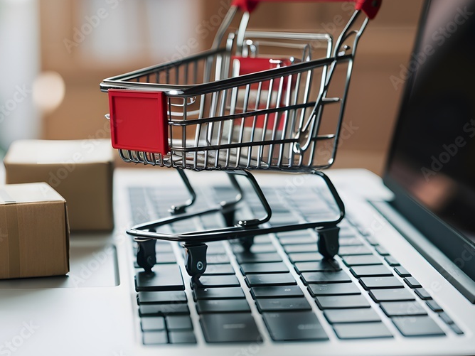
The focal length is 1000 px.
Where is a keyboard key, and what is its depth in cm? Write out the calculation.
Position in the image: (294, 326)
Edges: (264, 322), (325, 330)
Apparent size = √((325 - 264)² + (330 - 322)²) = 62 px
Real size ≈ 1.8 cm
Distance = focal length · real size / apparent size = 1000 · 1.8 / 62 = 29.0 cm
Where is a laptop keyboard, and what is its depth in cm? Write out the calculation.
Position in the image: (277, 281)
Edges: (135, 263), (462, 332)
Apparent size = √((462 - 135)² + (332 - 263)²) = 334 px
Real size ≈ 10.4 cm
Distance = focal length · real size / apparent size = 1000 · 10.4 / 334 = 31.1 cm
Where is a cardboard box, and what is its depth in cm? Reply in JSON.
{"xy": [11, 232], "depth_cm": 32.9}
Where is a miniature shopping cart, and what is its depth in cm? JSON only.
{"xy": [241, 117], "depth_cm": 33.9}
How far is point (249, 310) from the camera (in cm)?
29.8
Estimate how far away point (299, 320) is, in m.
0.292
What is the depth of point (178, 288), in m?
0.314
